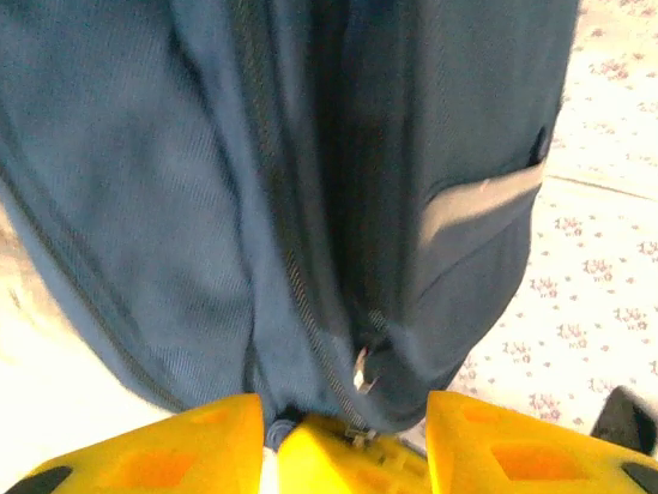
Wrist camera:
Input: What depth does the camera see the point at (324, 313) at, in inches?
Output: Roughly 5.0 in
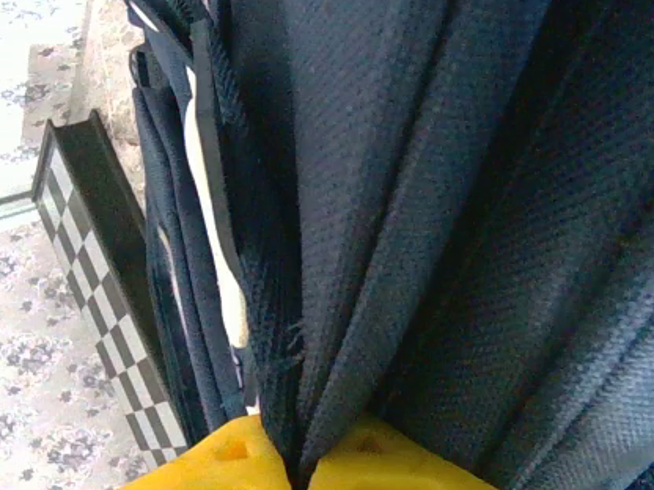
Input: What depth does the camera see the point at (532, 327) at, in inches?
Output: Roughly 2.8 in
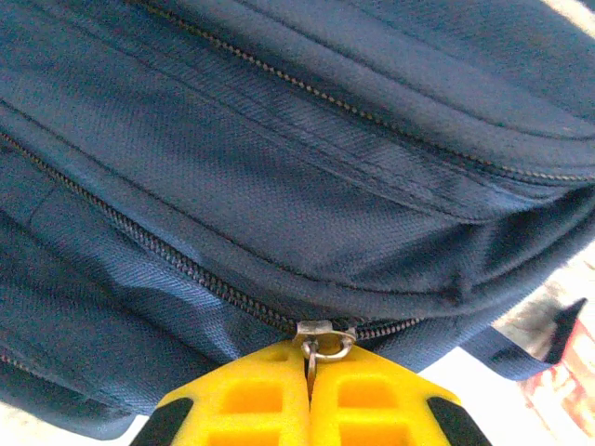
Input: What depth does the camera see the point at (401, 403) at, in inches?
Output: Roughly 2.4 in
